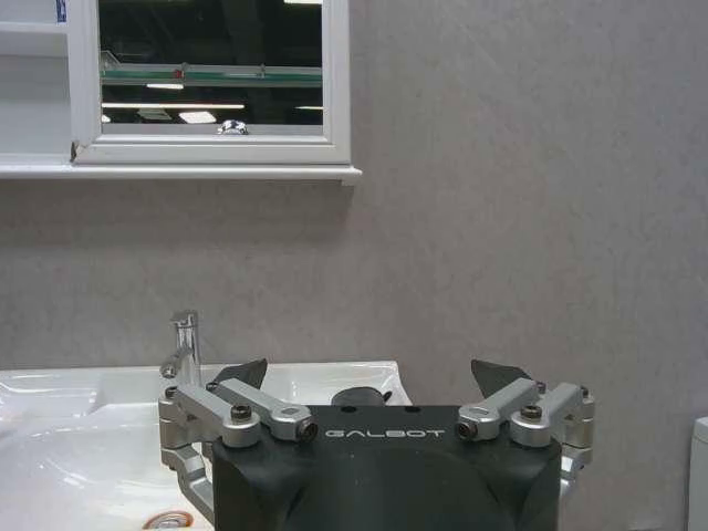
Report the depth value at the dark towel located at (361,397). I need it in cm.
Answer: 73.4
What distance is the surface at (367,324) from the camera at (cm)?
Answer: 89.6
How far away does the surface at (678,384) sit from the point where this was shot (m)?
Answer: 0.957
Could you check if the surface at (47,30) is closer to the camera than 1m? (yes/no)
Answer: yes
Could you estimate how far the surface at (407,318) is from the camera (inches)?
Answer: 35.6
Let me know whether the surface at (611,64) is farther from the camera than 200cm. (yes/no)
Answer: no
